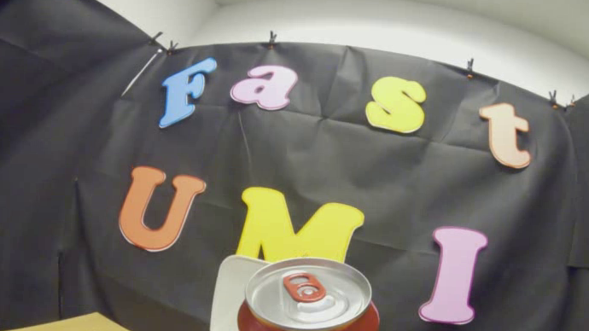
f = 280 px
**Along the viewing direction, how far away is pixel (471,251)?
1) 85.6 cm
2) 125.1 cm
3) 58.6 cm**
3) 58.6 cm

**depth of pixel (437,151)
1) 129.5 cm
2) 74.7 cm
3) 224.7 cm**
2) 74.7 cm

**In terms of distance from the camera, does pixel (250,319) exceed pixel (403,129)?
1) No
2) Yes**
1) No

**need distance pixel (471,251) to pixel (437,151)
1) 34.9 cm
2) 21.6 cm
3) 56.3 cm
4) 91.0 cm**
1) 34.9 cm

**If I'm looking through this camera, how far away is pixel (198,182)?
1) 131.5 cm
2) 204.6 cm
3) 84.5 cm
4) 318.3 cm**
3) 84.5 cm

